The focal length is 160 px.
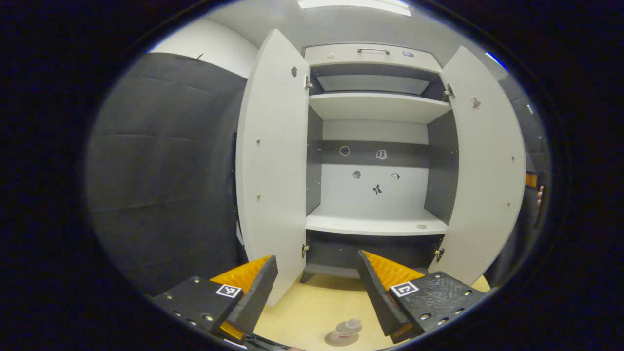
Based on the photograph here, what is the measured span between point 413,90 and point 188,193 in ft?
4.63

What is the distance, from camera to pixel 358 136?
676 mm

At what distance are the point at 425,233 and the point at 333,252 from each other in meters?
0.41

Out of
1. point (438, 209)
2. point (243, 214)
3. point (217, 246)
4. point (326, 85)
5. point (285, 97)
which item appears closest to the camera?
point (243, 214)

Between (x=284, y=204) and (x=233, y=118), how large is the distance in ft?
3.50

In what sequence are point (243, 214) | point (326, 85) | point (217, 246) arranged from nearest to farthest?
point (243, 214) < point (326, 85) < point (217, 246)

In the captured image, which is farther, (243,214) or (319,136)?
(319,136)

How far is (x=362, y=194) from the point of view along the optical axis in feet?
2.30

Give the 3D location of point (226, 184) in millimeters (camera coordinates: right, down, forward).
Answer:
(-631, 58, 1017)

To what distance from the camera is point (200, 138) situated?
81.1cm

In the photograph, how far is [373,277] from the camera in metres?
0.09

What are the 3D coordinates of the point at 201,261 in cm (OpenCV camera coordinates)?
(-78.5, 67.0, 72.7)

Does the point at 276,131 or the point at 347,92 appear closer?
the point at 276,131

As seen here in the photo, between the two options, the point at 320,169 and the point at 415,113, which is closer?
the point at 415,113

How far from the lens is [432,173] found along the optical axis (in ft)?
1.73

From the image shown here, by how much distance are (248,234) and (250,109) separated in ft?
0.77

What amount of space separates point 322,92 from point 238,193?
0.67 metres

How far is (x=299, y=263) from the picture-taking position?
0.45 meters

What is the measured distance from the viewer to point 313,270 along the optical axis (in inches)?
19.49

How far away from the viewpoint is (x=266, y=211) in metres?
0.29

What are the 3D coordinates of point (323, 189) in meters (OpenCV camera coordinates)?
(0.055, 0.069, 0.758)

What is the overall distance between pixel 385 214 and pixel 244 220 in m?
0.55

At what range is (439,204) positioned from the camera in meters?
0.44
